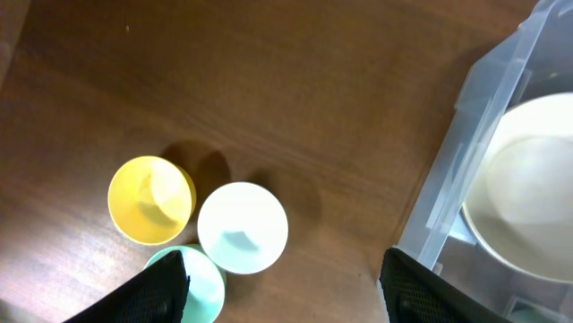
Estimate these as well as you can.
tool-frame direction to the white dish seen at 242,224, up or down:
Down.
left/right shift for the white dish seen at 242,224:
Left 6.7 cm.
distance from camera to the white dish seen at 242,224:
42.4 cm.
